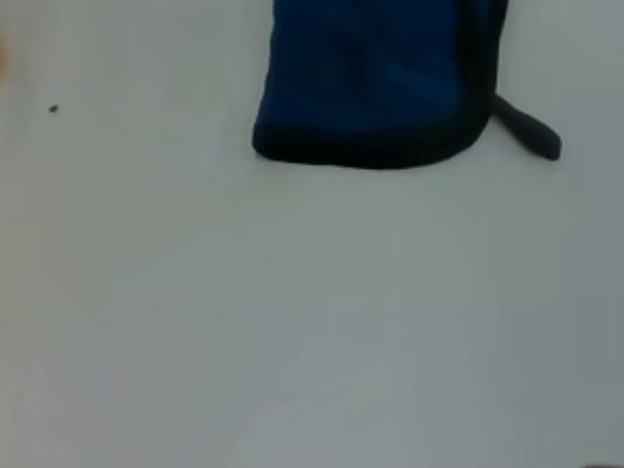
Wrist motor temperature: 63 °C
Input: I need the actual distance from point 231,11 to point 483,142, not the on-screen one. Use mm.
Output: 144 mm
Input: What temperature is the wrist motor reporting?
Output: 63 °C
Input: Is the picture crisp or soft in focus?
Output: It is soft and slightly blurry, with little fine detail.
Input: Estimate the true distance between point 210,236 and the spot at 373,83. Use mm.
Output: 102 mm
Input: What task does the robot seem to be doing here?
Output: The task isn't clear from this view, though it may involve handling the item at the top of the photo.
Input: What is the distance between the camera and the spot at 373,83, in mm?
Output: 580 mm
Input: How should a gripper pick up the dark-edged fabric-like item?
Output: Pinch it gently by an edge.
